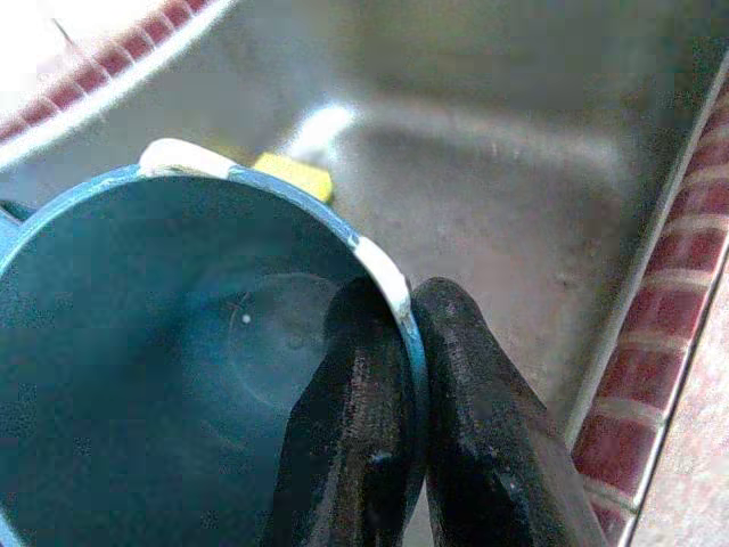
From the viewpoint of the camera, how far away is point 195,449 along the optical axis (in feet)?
0.43

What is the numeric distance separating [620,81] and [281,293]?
286 millimetres

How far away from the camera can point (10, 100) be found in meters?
0.30

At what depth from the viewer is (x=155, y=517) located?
10.9 cm

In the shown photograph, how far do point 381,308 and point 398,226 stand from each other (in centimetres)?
29.2

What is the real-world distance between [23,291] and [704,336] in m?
0.15

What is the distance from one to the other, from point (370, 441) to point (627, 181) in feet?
1.12

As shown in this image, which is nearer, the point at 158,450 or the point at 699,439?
the point at 699,439

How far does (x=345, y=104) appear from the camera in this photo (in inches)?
16.88

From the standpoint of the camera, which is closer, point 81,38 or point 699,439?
point 699,439

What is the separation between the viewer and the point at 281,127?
0.40m

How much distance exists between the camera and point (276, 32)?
0.36 meters

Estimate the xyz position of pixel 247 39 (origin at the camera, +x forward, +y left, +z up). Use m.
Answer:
(0.346, 0.091, 0.176)

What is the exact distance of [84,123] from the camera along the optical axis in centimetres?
27.5

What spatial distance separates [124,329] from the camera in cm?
12.0

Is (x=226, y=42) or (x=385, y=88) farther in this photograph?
(x=385, y=88)

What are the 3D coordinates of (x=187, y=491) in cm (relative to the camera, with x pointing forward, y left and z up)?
(12.0, 4.8, -5.8)
